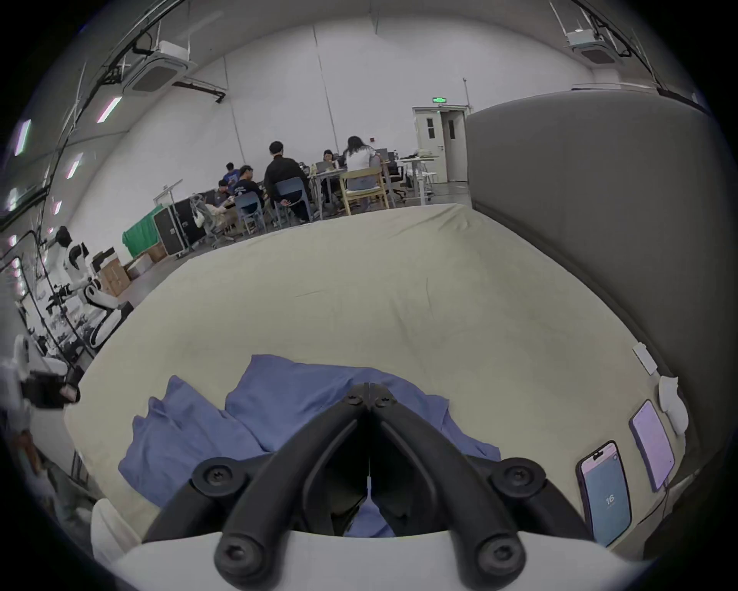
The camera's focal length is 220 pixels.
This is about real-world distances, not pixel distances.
Q1. How far do you reckon point x=381, y=141 is from point x=298, y=213? No need to be exact.
A1. About 129 in

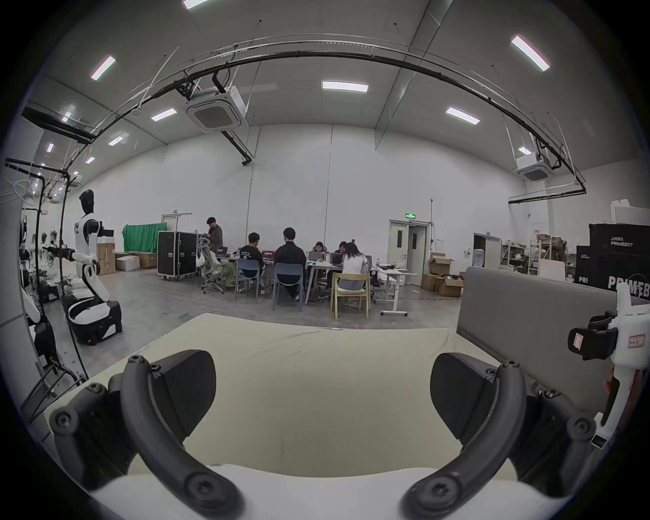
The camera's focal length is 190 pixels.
Q2. How far do you reckon point x=410, y=168 is from point x=335, y=428? No need to be exact.
A2. About 284 in

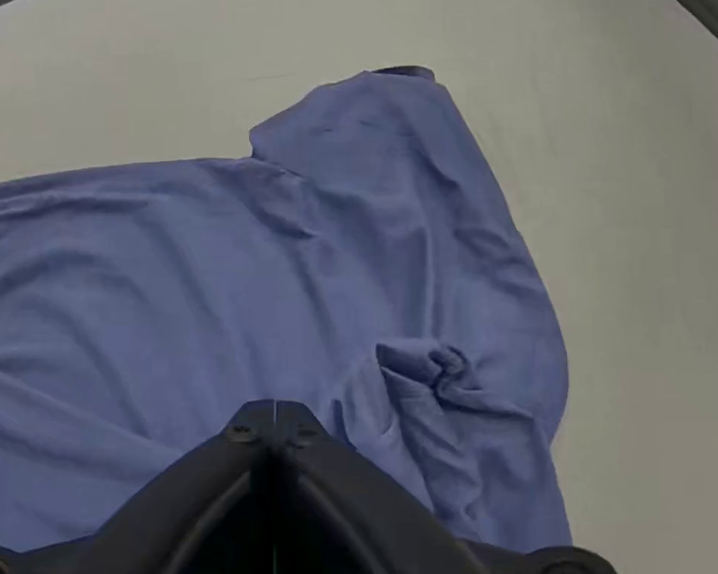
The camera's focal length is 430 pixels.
Q3. How far do you reckon point x=509, y=461 is from point x=58, y=380? No need to be exact.
A3. About 11 in

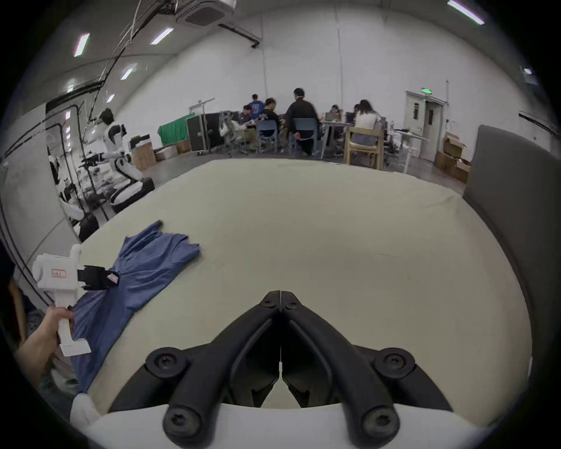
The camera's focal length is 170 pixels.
Q4. How far do you reckon point x=175, y=115 is from point x=325, y=226? No need to be exact.
A4. About 388 in

